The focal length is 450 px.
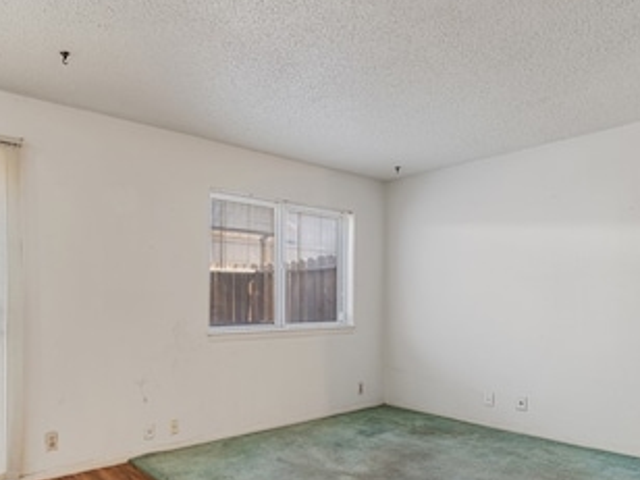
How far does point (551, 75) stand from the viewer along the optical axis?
324cm

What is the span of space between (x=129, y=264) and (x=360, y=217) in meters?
2.76

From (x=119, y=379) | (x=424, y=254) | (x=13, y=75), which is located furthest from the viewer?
(x=424, y=254)

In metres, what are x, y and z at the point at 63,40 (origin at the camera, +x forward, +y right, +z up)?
(2.22, -1.31, 1.00)

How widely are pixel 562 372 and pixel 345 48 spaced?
325 cm

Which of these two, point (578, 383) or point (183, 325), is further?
point (578, 383)

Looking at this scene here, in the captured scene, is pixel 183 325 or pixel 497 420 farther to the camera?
pixel 497 420

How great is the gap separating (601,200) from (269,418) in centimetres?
319

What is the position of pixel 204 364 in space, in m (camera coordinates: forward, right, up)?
(3.53, -0.97, -1.04)

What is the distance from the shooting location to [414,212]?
5.31m

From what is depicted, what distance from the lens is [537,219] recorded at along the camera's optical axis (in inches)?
180

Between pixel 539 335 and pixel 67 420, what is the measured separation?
12.9ft

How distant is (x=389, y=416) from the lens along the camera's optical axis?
4.68m

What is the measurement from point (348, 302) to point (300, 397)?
119 cm

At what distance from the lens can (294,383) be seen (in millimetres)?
4262

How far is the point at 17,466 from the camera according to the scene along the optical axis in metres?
2.31

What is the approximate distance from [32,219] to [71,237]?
0.28m

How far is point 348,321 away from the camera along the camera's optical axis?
4968mm

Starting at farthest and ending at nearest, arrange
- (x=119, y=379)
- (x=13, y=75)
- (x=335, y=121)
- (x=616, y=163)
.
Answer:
(x=616, y=163) > (x=335, y=121) > (x=119, y=379) > (x=13, y=75)

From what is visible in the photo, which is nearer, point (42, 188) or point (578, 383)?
point (42, 188)

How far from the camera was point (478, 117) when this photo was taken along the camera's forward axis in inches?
150

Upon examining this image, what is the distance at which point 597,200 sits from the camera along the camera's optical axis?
4326mm

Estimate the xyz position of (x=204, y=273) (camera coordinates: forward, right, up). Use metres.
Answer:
(3.63, -0.98, -0.28)
